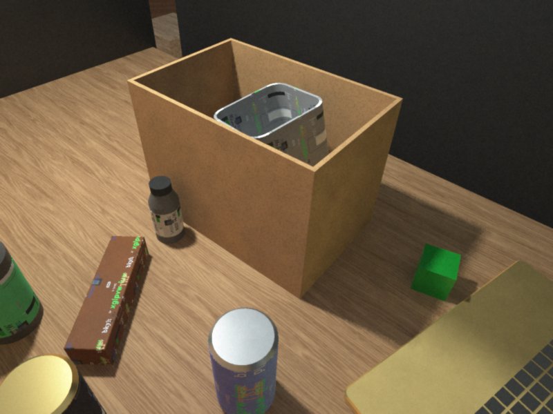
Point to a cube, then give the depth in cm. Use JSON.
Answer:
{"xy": [435, 272], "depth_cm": 53.9}

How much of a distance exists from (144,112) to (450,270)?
0.46 metres

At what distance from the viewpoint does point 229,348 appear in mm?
373

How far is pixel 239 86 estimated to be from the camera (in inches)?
27.40

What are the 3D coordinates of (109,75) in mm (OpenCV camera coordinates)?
(-419, -331, 1030)

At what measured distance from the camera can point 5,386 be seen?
34.2 cm

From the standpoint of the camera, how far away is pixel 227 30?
109.7 centimetres

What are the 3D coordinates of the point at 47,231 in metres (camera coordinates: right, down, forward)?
(-0.355, 0.038, 0.636)

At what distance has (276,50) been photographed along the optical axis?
1.02 metres

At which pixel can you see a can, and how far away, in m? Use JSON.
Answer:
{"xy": [244, 360], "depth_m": 0.365}

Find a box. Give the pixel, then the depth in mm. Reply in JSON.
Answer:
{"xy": [108, 303], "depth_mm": 502}

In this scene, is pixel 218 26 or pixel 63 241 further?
pixel 218 26

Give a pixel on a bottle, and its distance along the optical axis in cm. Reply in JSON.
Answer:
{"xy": [165, 210], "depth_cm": 57.9}

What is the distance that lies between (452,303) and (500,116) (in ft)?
1.28

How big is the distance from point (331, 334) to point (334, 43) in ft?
2.13

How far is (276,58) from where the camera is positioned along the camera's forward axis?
614 millimetres

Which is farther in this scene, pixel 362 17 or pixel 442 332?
pixel 362 17

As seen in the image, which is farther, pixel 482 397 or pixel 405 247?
pixel 405 247

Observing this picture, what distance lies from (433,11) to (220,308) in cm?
62.8

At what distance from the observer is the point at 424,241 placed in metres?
0.65

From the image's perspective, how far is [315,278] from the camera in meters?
0.57
